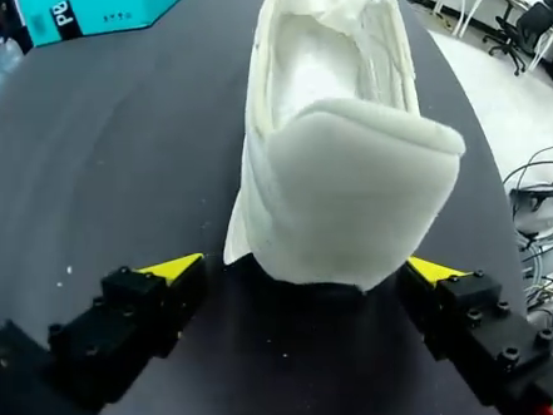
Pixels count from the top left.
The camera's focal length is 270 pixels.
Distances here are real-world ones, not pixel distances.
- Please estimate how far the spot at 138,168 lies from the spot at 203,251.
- around 7.9 cm
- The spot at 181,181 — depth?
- around 17.1 cm
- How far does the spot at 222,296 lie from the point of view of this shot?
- around 14.4 cm
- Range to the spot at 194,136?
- around 18.6 cm
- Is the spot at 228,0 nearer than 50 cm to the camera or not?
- yes
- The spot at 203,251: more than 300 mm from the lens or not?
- no
